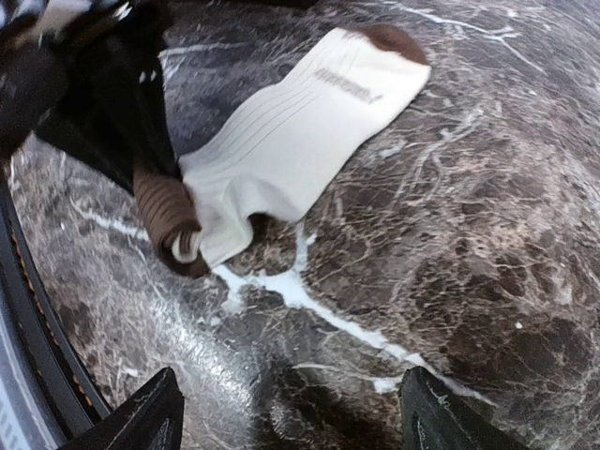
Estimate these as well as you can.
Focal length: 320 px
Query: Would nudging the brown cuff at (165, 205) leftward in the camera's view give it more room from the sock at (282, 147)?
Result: yes
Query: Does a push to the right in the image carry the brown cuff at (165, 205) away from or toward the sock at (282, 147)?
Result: toward
